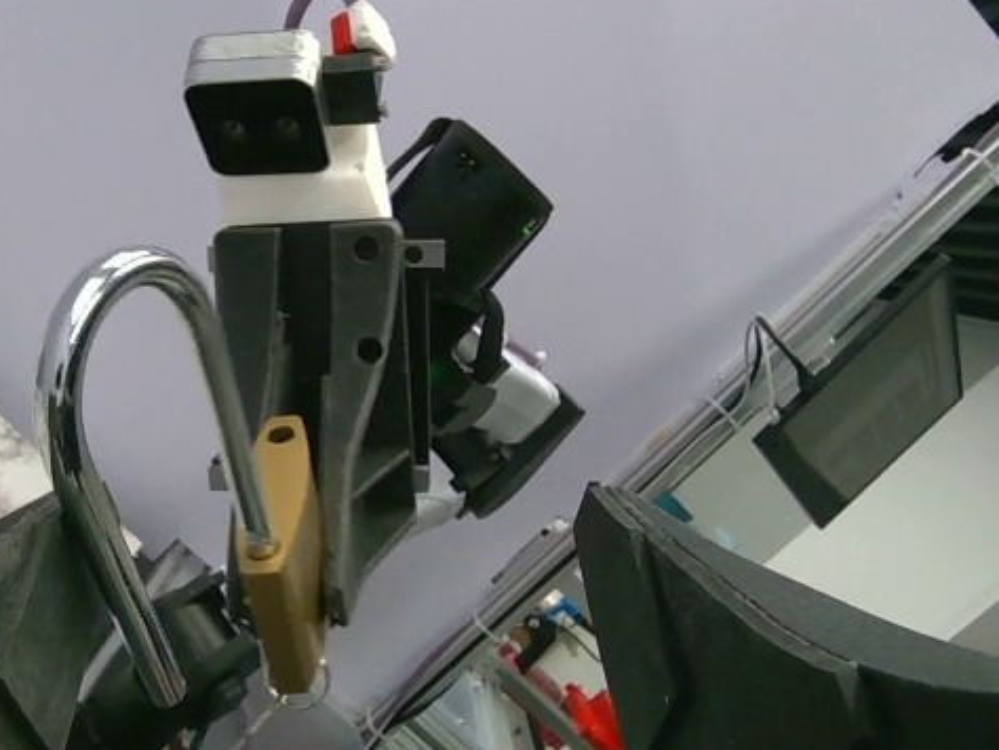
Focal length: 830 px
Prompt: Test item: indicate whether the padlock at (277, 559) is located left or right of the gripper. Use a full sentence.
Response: To center on the padlock at (277, 559), the arm must translate left.

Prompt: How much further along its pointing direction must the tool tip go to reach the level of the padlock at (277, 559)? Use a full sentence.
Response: The fingertips would draw level with the padlock at (277, 559) after a forward move of 9 mm.

